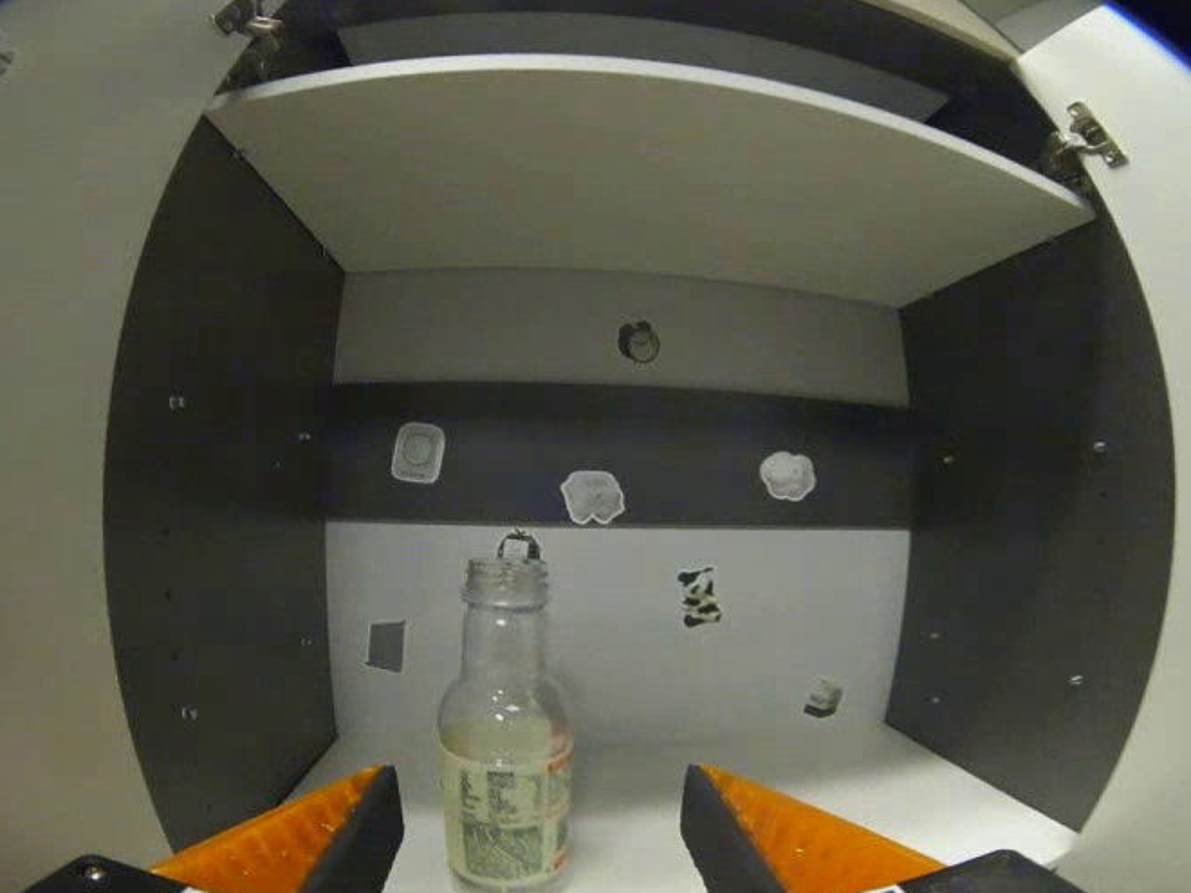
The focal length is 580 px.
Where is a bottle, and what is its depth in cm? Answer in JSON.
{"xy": [509, 744], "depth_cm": 23.1}
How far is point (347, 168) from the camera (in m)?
0.254
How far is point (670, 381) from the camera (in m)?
0.422
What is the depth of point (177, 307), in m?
0.195
